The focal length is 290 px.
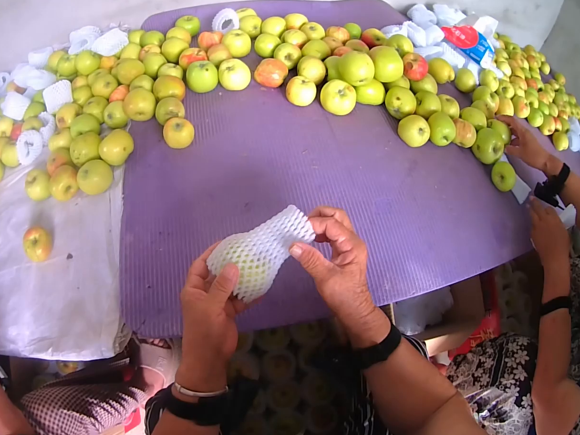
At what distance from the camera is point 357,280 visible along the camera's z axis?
11.64 inches

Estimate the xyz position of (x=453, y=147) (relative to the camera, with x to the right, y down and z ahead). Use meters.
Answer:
(0.361, -0.147, 0.549)

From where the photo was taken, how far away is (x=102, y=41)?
0.490m

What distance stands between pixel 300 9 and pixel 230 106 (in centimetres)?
44.9

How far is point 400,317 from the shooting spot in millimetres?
730

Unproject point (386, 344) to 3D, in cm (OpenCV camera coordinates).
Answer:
(11.4, 13.8, 29.4)

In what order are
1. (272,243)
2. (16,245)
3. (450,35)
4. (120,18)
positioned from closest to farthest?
(272,243) < (16,245) < (120,18) < (450,35)

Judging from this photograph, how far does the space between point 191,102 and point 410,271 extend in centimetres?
50.5

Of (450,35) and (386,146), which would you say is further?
(450,35)

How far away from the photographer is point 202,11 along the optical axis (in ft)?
2.082

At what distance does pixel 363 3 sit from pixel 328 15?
0.188 metres

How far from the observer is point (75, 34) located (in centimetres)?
49.8

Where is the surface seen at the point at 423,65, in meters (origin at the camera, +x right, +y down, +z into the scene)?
(0.298, -0.313, 0.511)

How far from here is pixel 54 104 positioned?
450mm

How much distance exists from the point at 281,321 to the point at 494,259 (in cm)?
41.3

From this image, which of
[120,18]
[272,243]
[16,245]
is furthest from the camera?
[120,18]

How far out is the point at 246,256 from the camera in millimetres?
301

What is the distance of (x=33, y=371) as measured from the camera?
0.455 metres

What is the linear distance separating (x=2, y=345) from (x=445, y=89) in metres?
1.134

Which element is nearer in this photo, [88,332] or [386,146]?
[88,332]

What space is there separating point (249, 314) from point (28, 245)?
390 millimetres

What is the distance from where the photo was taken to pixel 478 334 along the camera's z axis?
26.24 inches
